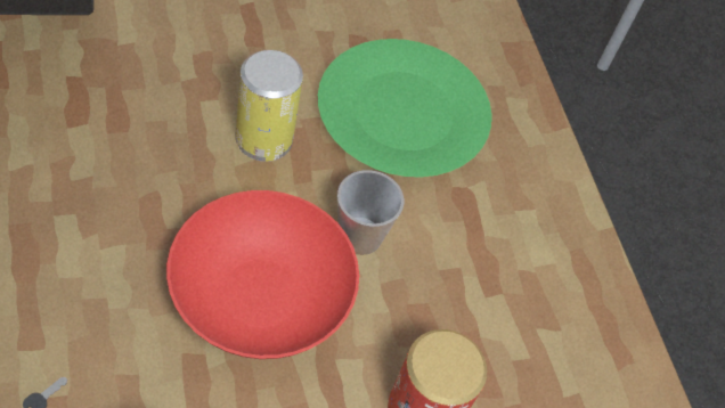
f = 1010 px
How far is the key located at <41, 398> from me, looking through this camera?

Its depth is about 94.8cm.

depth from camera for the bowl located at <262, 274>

The camera is 105.6cm from the bowl located at <262, 274>.

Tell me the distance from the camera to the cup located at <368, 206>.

It's roughly 109.9cm from the lens.

